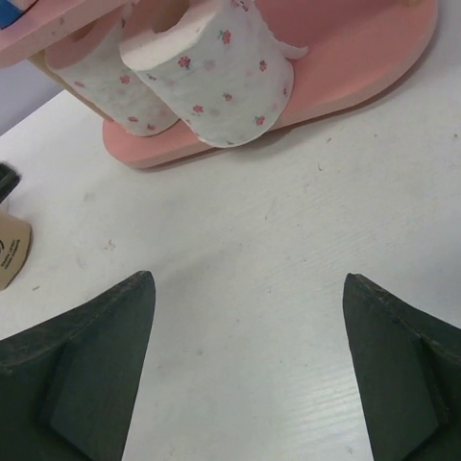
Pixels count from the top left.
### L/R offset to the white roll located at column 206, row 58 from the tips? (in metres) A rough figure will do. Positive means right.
-0.03

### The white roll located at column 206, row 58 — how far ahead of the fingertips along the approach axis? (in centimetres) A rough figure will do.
21

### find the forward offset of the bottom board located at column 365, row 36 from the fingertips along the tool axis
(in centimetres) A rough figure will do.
28

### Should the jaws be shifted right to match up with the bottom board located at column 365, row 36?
yes

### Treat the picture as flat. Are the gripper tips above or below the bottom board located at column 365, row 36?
below

